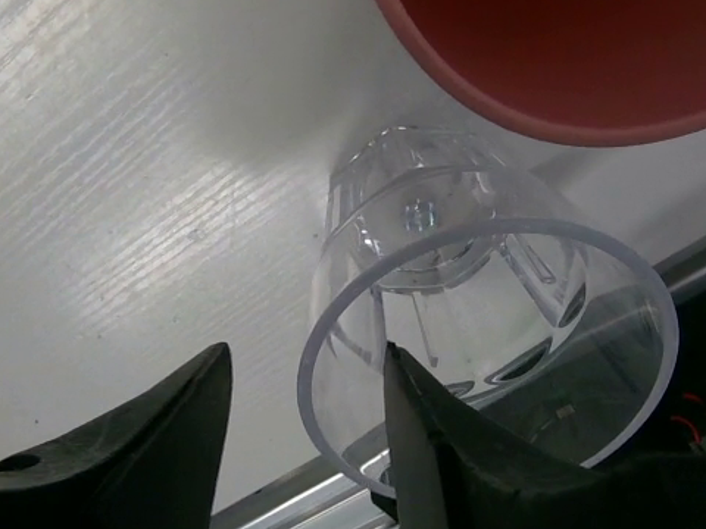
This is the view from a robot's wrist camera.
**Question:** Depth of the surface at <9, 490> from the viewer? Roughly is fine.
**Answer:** 5cm

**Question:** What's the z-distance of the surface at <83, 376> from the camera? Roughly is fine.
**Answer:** 23cm

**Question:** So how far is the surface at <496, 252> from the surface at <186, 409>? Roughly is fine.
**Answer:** 14cm

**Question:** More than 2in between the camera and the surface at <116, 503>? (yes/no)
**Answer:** Yes

